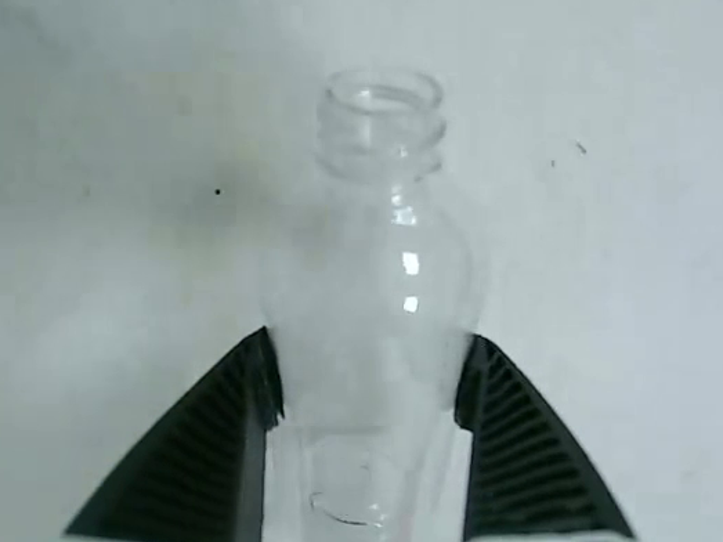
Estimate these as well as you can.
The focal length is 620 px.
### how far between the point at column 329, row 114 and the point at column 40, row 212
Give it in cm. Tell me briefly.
It's about 7.4 cm.

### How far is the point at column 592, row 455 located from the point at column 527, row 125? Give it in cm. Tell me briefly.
Just about 10.1 cm.

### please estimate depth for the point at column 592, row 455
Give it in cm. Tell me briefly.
Approximately 18.6 cm.

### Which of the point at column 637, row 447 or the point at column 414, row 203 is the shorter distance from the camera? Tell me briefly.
Closer: the point at column 414, row 203

